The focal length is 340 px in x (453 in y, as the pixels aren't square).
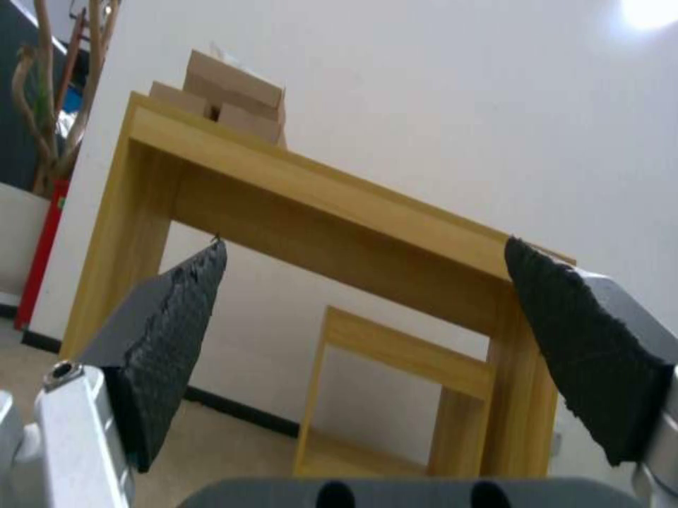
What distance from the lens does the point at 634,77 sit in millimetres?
1755

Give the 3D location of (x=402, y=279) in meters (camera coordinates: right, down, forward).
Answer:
(0.239, 0.069, 1.269)

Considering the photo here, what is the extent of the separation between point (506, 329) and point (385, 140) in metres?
0.825

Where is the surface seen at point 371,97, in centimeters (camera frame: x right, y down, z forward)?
(16.3, -56.7, 163.1)

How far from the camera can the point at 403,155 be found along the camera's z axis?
162.4cm

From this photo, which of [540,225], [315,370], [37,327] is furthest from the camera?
[540,225]

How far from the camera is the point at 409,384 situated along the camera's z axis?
60.58 inches

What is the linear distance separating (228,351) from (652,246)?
2.117 m

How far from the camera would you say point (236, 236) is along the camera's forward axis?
49.26 inches

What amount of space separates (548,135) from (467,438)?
1.232 metres

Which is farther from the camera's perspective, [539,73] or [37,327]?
[539,73]

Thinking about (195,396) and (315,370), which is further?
(195,396)

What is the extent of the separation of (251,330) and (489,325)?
0.994 m

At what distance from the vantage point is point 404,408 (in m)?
1.529

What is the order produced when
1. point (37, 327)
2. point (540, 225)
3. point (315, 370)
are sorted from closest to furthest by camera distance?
point (315, 370) → point (37, 327) → point (540, 225)

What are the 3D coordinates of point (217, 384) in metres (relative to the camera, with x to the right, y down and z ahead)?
(-0.527, 0.426, 1.487)

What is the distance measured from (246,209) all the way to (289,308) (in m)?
0.460

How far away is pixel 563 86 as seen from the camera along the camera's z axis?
1.715 meters

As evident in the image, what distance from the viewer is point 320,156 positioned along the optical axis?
1.590 m

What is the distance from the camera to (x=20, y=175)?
232.8 cm

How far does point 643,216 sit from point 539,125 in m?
0.639

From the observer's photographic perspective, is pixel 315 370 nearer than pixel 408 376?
Yes

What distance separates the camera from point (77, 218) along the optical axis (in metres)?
1.476
